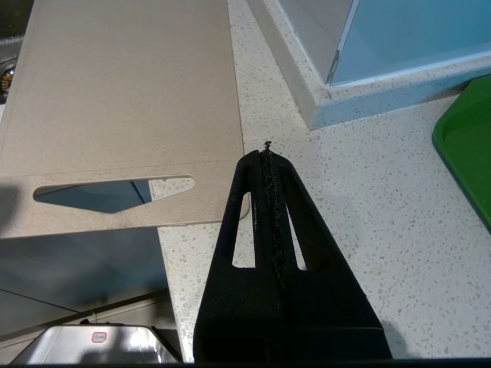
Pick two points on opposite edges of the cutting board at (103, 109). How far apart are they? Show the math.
Real size ≈ 26.0 cm
Edge pixels: (5, 109), (238, 109)
Size in the image = 238 − 5 = 233 px
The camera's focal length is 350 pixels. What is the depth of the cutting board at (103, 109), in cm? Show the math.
Distance from the camera = focal length × real size / size in the image = 350 × 26.0 / 233 = 39.1 cm
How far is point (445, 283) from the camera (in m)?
0.292
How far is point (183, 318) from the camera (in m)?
0.278
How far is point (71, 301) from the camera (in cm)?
87.4
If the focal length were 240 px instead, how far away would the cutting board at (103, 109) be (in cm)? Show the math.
Distance from the camera = focal length × real size / size in the image = 240 × 26.0 / 233 = 26.8 cm
